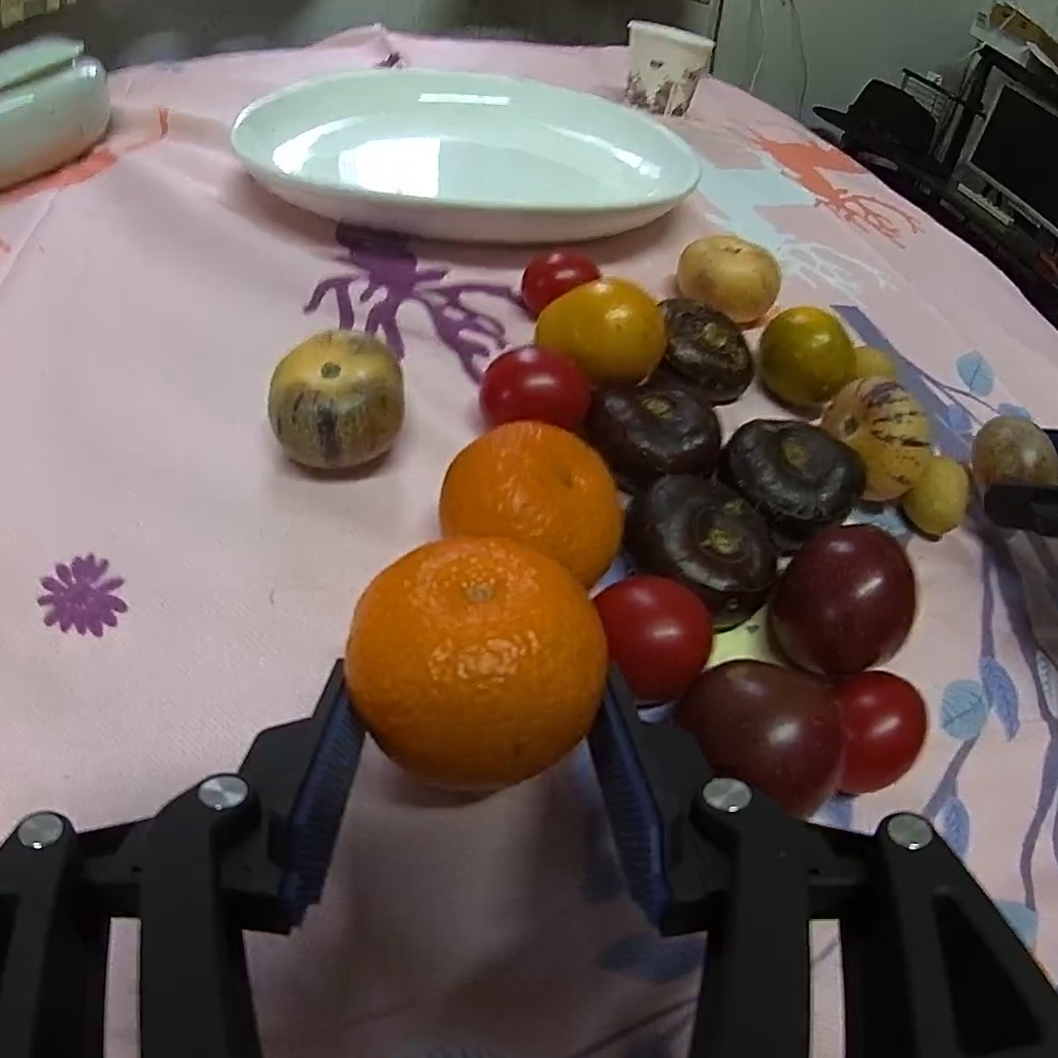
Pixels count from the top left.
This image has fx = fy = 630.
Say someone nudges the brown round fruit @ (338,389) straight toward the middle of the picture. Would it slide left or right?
right

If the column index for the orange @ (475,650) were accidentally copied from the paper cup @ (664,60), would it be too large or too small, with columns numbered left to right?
too large

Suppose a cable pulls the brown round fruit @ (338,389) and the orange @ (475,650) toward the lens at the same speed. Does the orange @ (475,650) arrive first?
yes

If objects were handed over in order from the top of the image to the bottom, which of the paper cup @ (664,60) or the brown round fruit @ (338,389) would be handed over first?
the paper cup

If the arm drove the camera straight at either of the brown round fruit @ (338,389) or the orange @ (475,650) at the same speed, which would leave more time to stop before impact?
the brown round fruit

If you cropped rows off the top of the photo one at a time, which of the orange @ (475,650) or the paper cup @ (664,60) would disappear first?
the paper cup

